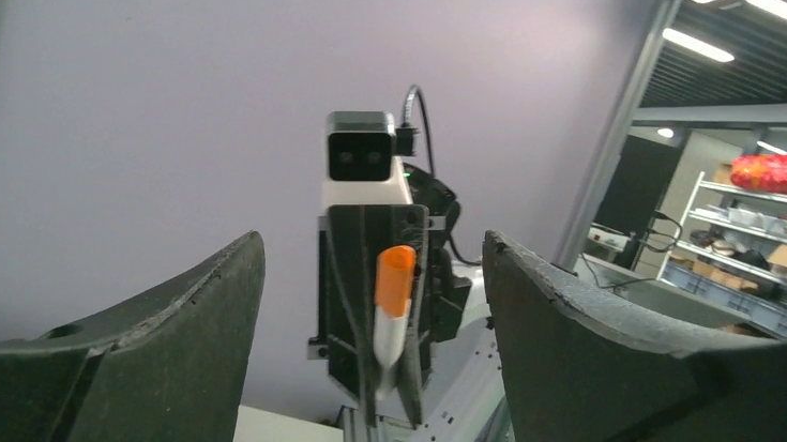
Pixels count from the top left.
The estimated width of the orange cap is 0.5 inches.
